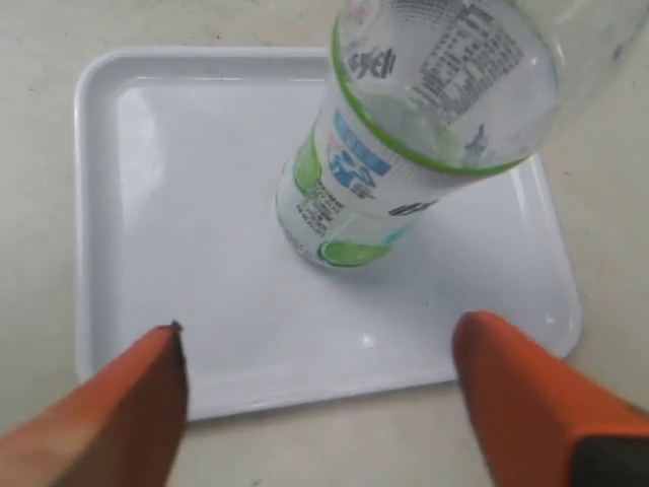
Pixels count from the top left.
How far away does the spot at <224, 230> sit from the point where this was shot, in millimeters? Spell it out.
Two hundred sixty-eight millimetres
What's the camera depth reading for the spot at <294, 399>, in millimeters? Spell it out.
Two hundred forty-two millimetres
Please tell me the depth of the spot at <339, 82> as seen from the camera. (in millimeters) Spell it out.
One hundred thirty-nine millimetres
